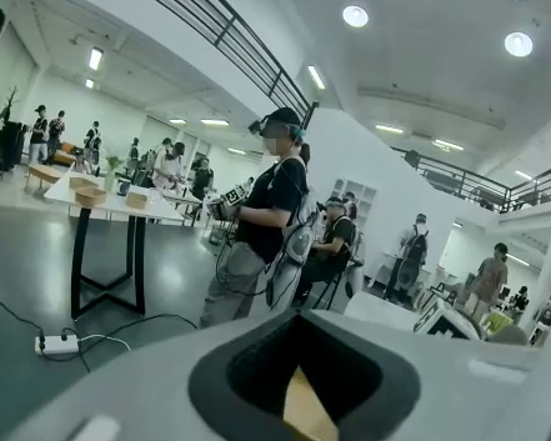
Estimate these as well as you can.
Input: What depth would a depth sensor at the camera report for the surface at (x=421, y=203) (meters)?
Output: Around 3.08 m.
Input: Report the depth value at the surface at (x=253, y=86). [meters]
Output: Around 2.95 m.
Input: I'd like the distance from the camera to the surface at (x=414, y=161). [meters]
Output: Around 4.32 m.
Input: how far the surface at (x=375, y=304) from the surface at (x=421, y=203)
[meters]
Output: Around 3.40 m.
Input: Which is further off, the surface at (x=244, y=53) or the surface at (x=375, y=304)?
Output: The surface at (x=244, y=53).
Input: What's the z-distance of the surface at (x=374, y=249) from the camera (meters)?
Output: Around 3.39 m.
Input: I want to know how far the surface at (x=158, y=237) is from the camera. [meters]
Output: Around 2.30 m.
